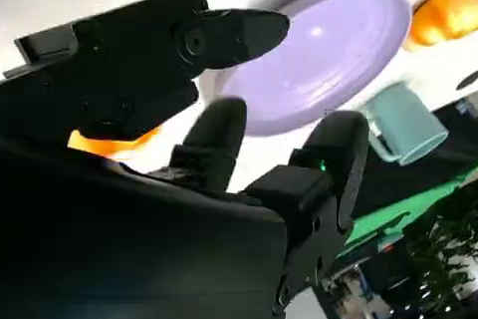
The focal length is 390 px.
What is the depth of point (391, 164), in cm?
102.1
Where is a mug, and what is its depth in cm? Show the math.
Pixel: (403, 121)
Edge pixels: (373, 96), (424, 155)
Apparent span = √((424 - 373)² + (155 - 96)²) = 78 px
Actual span ≈ 11.4 cm
Distance from the camera = focal length × actual span / apparent span = 390 × 11.4 / 78 = 57.0 cm
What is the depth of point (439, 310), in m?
4.57
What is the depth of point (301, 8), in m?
0.28
